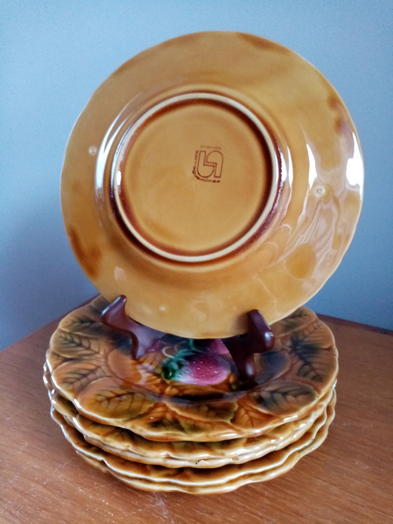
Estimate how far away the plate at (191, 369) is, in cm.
28.6
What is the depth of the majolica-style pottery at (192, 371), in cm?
28.6
